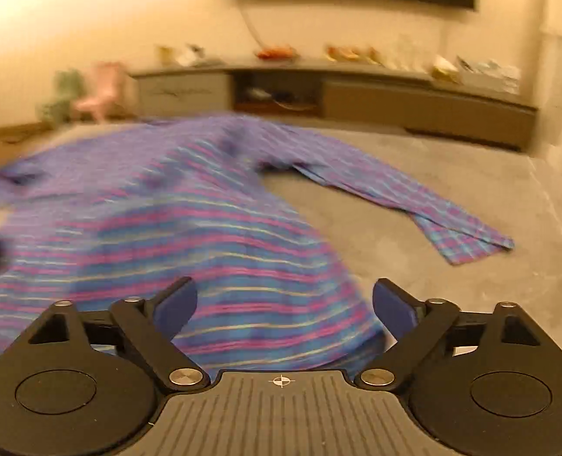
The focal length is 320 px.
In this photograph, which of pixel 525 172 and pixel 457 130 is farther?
pixel 457 130

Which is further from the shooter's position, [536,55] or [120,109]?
[120,109]

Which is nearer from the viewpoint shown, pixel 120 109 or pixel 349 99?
pixel 349 99

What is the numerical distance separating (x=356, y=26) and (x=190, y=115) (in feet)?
3.566

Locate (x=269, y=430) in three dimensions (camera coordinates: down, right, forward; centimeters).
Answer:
(3.6, -0.2, 5.0)

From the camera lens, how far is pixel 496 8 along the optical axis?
3.989 ft

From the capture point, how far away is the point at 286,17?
159.9cm

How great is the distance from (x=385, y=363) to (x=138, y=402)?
0.174 feet

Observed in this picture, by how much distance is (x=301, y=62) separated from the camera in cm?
155.4

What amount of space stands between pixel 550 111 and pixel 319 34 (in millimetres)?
1376

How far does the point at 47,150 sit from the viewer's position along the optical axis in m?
0.568

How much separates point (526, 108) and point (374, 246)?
1.607m

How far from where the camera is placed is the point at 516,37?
127.3 cm

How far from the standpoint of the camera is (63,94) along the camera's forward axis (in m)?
2.196

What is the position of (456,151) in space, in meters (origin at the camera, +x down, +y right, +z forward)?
(-0.138, 0.321, 0.519)

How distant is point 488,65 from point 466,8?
1.185 feet

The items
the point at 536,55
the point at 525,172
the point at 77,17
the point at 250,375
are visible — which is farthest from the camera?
the point at 77,17

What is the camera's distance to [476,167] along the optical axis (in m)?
0.467

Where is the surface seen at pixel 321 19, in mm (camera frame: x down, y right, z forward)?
(-1191, 229, 1564)

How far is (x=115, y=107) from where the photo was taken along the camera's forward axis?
7.094 ft

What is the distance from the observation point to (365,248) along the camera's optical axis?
312 millimetres

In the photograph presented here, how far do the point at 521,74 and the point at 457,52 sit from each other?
1.505 ft

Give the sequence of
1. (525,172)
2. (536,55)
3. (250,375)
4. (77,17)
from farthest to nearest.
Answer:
(77,17) → (536,55) → (525,172) → (250,375)
